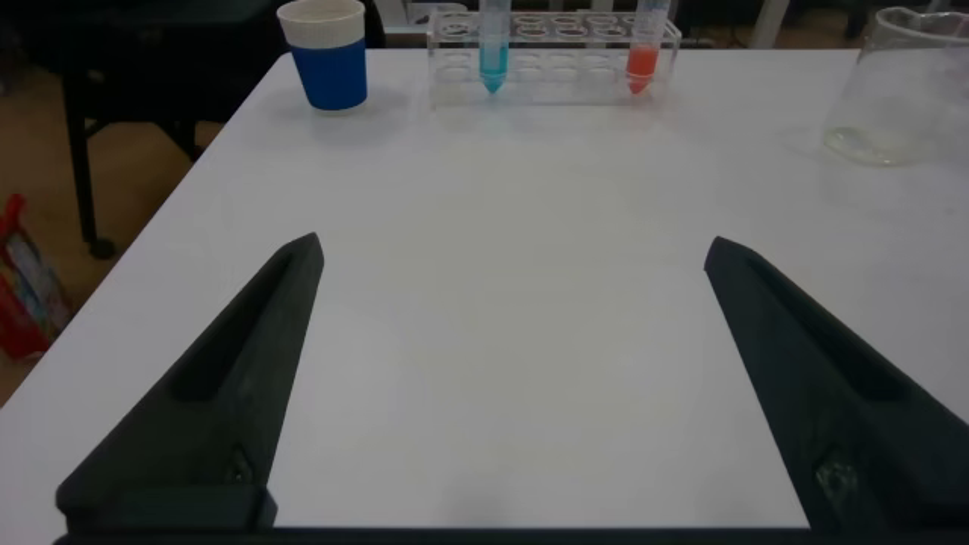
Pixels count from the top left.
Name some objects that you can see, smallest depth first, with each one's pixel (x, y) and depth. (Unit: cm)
glass beaker: [906, 74], 36.7 cm
blue and white cup: [326, 38], 42.4 cm
tube with blue liquid: [494, 23], 44.6 cm
tube with red liquid: [644, 29], 45.3 cm
clear plastic tube rack: [556, 58], 58.5 cm
black office chair: [173, 65], 94.5 cm

